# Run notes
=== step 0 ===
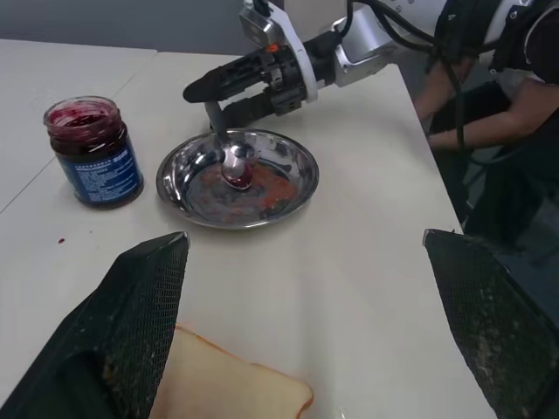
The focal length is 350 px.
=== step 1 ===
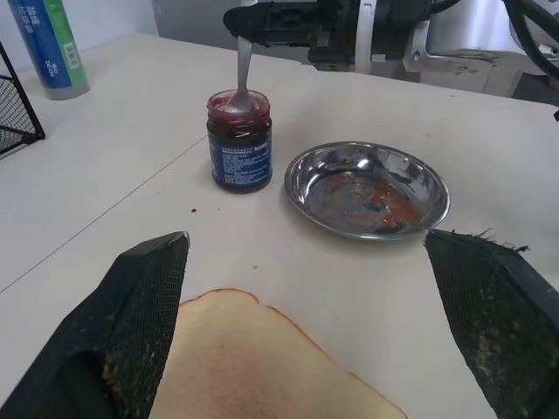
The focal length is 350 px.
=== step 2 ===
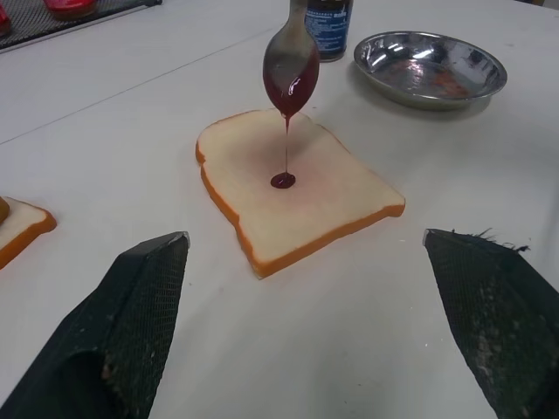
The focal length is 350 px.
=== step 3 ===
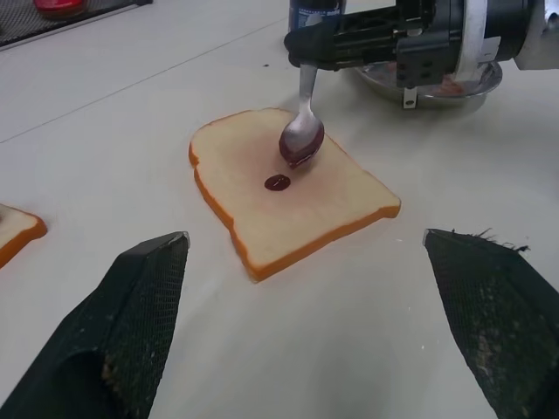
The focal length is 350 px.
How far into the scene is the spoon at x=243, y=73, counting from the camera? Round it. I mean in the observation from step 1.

The camera is 28 centimetres from the spoon at x=243, y=73.

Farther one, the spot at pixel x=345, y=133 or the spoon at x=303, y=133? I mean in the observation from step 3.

The spot at pixel x=345, y=133 is deeper.

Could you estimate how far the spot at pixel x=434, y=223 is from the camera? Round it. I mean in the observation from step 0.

Looks like 29 centimetres.

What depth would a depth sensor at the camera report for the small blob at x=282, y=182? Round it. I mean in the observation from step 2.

That's 23 centimetres.

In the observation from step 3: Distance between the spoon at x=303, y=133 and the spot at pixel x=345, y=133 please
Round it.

roughly 8 centimetres

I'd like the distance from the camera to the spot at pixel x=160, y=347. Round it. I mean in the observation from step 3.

8 centimetres from the camera.

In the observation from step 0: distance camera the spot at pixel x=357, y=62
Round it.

That's 32 centimetres.

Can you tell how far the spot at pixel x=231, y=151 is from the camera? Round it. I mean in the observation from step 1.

29 centimetres from the camera.

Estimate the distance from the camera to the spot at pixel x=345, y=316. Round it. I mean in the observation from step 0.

It's about 23 centimetres away.

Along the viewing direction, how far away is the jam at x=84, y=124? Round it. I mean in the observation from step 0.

26 centimetres.

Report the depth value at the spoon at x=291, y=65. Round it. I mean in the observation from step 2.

Somewhere near 16 centimetres.

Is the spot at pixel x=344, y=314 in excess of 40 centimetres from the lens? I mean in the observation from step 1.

no

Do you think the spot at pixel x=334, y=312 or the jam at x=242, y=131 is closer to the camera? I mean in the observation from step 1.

It's the spot at pixel x=334, y=312.

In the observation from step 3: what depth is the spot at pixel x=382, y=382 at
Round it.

15 centimetres from the camera.

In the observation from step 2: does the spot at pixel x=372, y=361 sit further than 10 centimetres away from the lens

yes

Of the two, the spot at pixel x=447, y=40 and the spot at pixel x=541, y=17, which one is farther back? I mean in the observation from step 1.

The spot at pixel x=447, y=40 lies farther out.

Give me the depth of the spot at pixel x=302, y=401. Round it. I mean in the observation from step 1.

Close to 18 centimetres.

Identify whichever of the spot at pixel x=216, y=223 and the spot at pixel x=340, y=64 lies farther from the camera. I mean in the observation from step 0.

The spot at pixel x=340, y=64, I'd say.

